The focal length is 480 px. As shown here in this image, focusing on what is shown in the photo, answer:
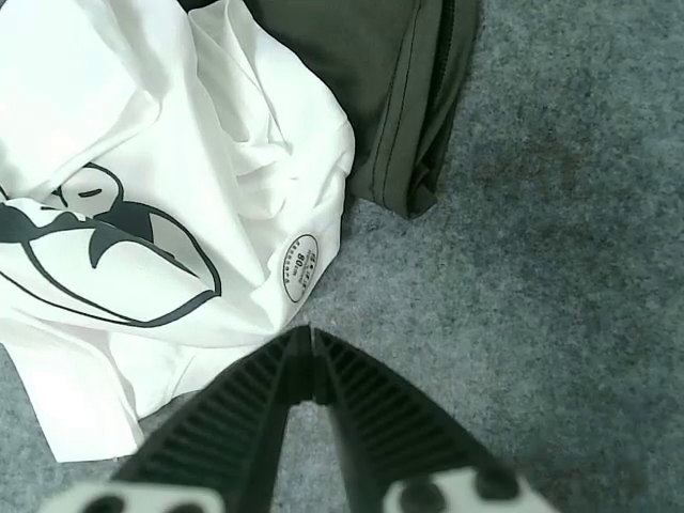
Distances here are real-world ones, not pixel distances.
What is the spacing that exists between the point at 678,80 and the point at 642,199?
63mm

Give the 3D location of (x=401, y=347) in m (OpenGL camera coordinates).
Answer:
(0.033, -0.049, -0.261)

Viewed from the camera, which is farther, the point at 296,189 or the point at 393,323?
the point at 393,323

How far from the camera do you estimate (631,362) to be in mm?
250

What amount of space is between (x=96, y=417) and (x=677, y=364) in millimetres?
299

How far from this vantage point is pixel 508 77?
255 millimetres

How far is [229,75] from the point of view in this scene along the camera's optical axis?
0.766 feet

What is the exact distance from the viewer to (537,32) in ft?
0.832

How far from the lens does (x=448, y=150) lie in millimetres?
259

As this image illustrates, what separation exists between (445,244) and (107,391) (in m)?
0.189

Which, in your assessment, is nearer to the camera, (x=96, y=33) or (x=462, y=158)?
(x=96, y=33)

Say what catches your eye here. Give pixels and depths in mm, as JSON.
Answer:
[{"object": "olive shirt", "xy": [363, 87], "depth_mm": 254}, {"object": "white shirt", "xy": [140, 192], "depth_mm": 227}]

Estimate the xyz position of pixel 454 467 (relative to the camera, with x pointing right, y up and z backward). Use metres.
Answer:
(0.019, -0.036, -0.082)

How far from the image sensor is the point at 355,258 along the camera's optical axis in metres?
0.264

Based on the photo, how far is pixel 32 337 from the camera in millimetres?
222

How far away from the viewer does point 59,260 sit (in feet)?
0.628

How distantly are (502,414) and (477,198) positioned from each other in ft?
0.378

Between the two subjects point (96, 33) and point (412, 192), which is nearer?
point (96, 33)
